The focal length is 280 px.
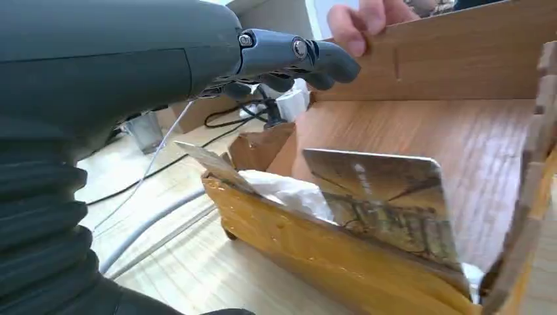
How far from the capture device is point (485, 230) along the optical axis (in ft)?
0.449

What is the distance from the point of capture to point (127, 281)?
0.810 feet

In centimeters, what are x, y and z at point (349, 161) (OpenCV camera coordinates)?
(2.3, 0.1, 10.0)

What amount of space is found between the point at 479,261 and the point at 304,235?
8.4 cm

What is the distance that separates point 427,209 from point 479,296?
1.47 inches

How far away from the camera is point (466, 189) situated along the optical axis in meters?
0.155

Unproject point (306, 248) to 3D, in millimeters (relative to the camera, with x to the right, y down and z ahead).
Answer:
(13, 51, 160)

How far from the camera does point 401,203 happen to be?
9.6 cm

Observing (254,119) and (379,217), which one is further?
(254,119)

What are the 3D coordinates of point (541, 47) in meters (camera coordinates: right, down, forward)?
(0.148, -0.064, 0.160)

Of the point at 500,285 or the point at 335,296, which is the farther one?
the point at 335,296

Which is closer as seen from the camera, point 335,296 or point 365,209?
point 365,209

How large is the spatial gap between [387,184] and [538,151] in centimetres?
7.2

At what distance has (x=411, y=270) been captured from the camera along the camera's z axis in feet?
0.357

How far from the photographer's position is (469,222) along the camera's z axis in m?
0.143

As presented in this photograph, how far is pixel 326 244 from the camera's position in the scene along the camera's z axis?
14.3 centimetres

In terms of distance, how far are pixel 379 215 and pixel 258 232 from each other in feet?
0.360

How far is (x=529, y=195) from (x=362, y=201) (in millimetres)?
60

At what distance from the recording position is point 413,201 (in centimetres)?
9.2

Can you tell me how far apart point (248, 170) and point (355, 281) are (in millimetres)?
124

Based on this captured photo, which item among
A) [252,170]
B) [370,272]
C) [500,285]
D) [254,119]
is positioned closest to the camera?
[500,285]

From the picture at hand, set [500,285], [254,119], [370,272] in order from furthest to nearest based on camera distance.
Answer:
[254,119], [370,272], [500,285]

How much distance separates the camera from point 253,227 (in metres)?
0.198
